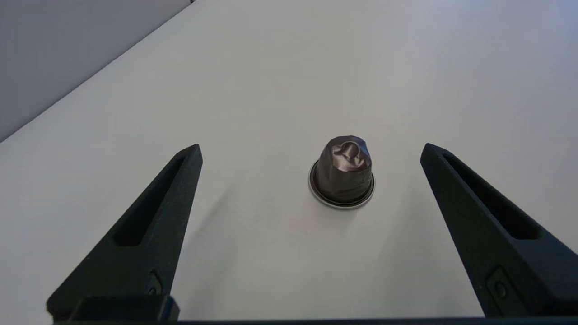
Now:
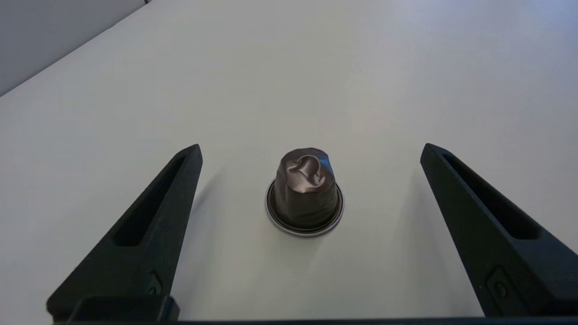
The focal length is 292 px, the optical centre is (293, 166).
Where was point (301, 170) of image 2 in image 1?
[344, 154]
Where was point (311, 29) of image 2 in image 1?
[343, 28]
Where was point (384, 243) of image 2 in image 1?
[408, 217]
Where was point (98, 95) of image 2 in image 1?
[156, 84]
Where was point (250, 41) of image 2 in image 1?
[288, 39]
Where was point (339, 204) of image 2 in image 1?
[371, 184]
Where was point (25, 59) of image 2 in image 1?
[95, 52]
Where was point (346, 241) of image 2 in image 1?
[376, 214]
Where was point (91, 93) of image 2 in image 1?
[151, 83]
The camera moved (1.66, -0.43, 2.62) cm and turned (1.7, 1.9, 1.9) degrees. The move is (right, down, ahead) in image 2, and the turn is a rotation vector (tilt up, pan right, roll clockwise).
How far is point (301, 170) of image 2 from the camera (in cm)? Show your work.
Same point in image 1: (344, 154)
Lens distortion: small
Corrected for the turn = (344, 154) rotated by (-1.7, -1.9, -1.9) degrees = (334, 161)
Shift in x = 334 - 301 = 33 px
Pixels from centre = 334 - 293 = 41 px
Depth = (focal length * move right - pixels from centre * move ahead) / shift = (292 * 1.66 - 41 * 2.62) / 33 = (484.72 - 107.42) / 33 = 377.3 / 33 = 11.4 cm
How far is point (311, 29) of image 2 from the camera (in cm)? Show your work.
Same point in image 1: (343, 28)
Lens distortion: small
Corrected for the turn = (343, 28) rotated by (-1.7, -1.9, -1.9) degrees = (328, 38)
Shift in x = 328 - 311 = 17 px
Pixels from centre = 328 - 293 = 35 px
Depth = (focal length * move right - pixels from centre * move ahead) / shift = (292 * 1.66 - 35 * 2.62) / 17 = (484.72 - 91.7) / 17 = 393.02 / 17 = 23.1 cm
